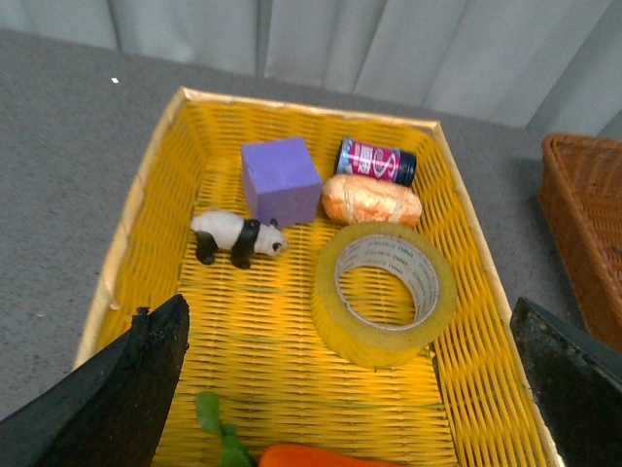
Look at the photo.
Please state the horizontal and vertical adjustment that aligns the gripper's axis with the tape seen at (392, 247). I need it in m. right by 0.060 m; down by 0.105 m
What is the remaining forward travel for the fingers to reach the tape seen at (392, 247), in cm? 20.5 cm
